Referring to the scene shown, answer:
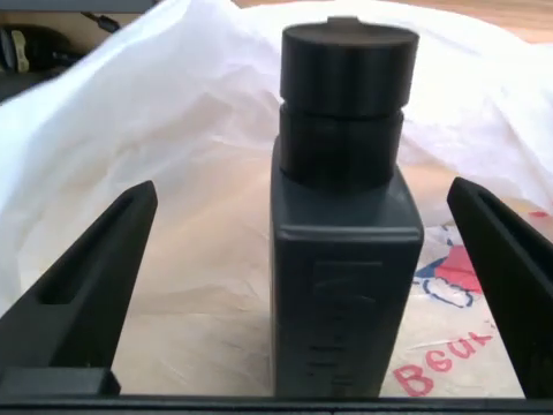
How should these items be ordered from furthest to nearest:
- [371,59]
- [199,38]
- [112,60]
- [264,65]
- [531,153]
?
1. [531,153]
2. [264,65]
3. [199,38]
4. [112,60]
5. [371,59]

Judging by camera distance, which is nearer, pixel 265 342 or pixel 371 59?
pixel 371 59

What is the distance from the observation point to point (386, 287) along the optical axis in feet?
0.269

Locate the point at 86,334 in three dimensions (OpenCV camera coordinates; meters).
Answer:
(-0.038, 0.025, 0.075)

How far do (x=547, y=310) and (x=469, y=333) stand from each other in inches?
4.81

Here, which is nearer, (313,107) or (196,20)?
(313,107)

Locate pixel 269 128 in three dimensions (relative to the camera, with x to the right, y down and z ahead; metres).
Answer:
(-0.004, -0.039, 0.189)

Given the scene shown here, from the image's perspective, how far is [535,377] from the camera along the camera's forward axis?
79 millimetres

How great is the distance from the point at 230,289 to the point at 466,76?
0.175 m

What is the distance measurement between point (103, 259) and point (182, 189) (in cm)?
9.3

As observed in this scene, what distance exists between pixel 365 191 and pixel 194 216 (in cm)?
11.3

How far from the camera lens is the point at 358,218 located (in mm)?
80

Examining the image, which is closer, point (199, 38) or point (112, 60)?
point (112, 60)

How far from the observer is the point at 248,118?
0.182 m

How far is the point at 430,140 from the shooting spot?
8.74 inches

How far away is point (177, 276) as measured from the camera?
7.04 inches

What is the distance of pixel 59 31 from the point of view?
52.1 cm

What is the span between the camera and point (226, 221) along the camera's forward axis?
0.193 m

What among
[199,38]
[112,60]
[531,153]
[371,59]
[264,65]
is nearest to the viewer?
[371,59]

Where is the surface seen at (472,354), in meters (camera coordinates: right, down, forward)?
(0.091, 0.068, 0.174)

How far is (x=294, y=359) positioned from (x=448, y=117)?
0.589 feet

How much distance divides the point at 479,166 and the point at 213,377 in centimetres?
18.5

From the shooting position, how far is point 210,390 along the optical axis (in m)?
0.153
